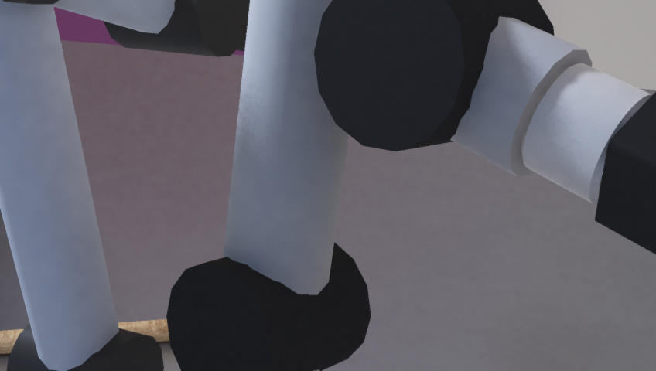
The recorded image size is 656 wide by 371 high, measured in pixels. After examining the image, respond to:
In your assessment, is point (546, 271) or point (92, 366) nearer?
point (92, 366)

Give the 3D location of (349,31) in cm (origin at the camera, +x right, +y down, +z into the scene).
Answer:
(1.1, -7.6, 43.9)

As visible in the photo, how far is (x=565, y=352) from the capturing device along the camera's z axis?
1054 mm

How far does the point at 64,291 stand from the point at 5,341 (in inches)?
16.42

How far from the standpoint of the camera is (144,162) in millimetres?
2007

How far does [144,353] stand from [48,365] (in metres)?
0.065

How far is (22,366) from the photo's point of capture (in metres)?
0.615

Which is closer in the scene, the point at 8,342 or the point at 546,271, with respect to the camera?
the point at 8,342

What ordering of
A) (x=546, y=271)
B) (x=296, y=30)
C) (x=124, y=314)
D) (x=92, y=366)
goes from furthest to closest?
(x=546, y=271), (x=124, y=314), (x=92, y=366), (x=296, y=30)

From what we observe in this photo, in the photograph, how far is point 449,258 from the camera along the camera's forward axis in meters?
1.407

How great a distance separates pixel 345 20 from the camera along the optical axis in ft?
1.443

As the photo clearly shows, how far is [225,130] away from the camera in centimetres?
253.0

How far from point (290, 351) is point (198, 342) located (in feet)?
0.203

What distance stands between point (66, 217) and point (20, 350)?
0.126 m

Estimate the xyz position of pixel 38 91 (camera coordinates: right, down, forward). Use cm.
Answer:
(-16.8, -5.5, 51.6)

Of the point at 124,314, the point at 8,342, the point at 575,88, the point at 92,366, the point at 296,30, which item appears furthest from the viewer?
the point at 124,314

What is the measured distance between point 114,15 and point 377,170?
1.532 meters

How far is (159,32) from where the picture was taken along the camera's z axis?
24.26 inches

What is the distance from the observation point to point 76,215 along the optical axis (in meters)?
0.560

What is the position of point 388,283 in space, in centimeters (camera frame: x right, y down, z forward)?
(8.7, 14.0, 126.7)

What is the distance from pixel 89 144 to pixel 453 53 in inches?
74.83

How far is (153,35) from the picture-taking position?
0.621 m
